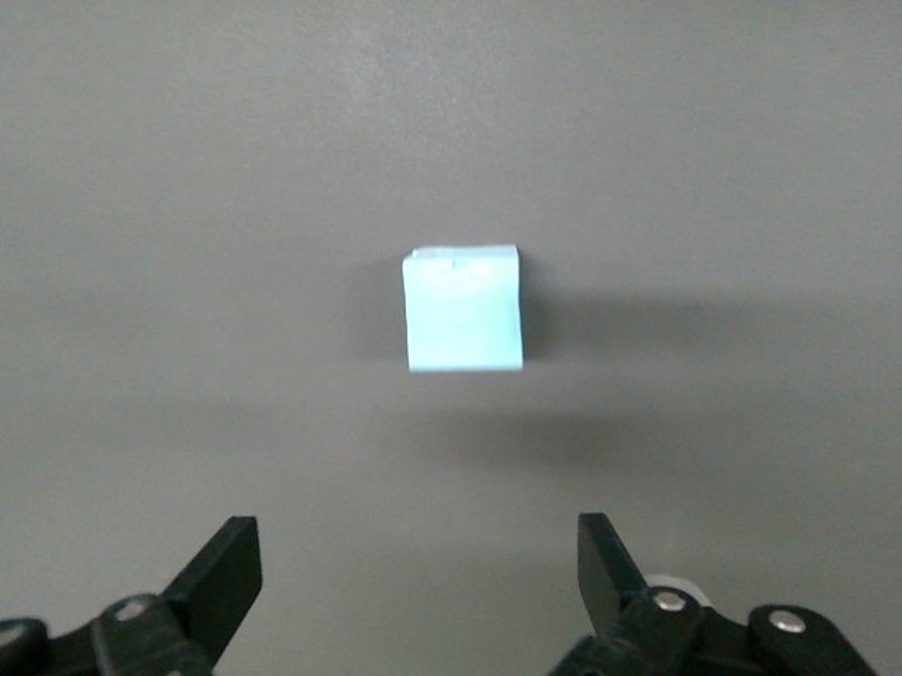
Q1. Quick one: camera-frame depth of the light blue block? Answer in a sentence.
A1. It's about 0.287 m away.

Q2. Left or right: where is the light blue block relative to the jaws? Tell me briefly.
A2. Right, no doubt.

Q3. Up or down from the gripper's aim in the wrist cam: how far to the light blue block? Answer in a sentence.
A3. The light blue block is 0.080 m up.

